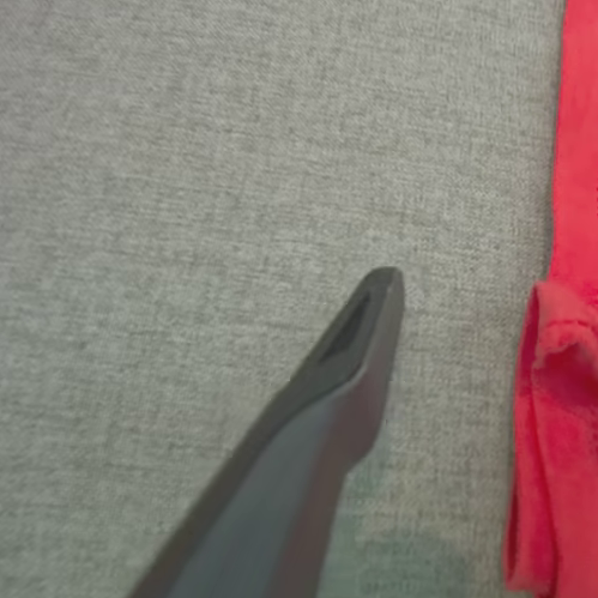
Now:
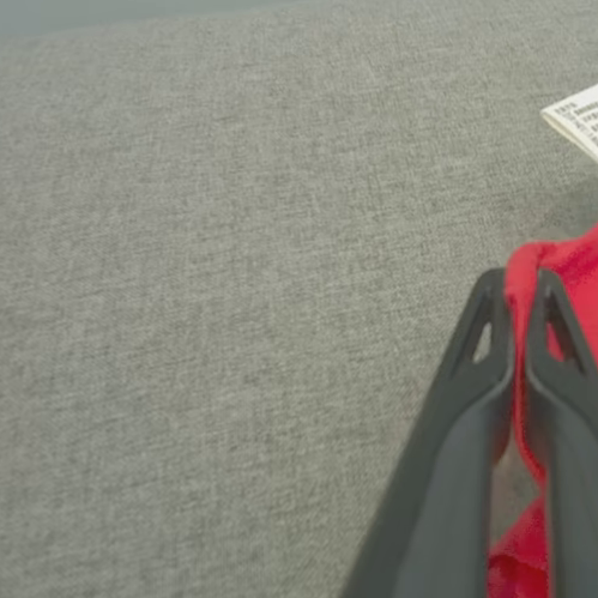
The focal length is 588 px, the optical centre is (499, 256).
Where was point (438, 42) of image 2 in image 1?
out of view
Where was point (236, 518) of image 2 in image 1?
[387, 27]
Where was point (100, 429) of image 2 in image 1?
out of view
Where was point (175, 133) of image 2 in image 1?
out of view
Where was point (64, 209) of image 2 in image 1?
out of view
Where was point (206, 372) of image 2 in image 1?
out of view
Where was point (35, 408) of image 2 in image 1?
out of view
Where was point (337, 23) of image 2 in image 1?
out of view
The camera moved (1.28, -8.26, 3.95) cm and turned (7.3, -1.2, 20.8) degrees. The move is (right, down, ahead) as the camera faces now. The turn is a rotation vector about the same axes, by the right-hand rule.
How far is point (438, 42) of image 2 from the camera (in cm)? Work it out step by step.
Match in image 1: out of view, so can't triangulate
Estimated depth ≈ 22.9 cm
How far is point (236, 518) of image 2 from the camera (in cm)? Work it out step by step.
Match in image 1: (387, 27)
Lens distortion: small
Without the rotation = (387, 27) rotated by (-7.3, 1.2, -20.8) degrees = (345, 158)
Disparity in y = 158 - 518 = -360 px
Pixels from centre = 158 - 256 = -98 px
Depth = (focal length · move down - pixels from centre · move ahead) / disparity = (588 · (-8.26) - (-98) · 3.95) / (-360) = (-4856.88 - (-387.1)) / (-360) = -4469.78 / (-360) = 12.4 cm
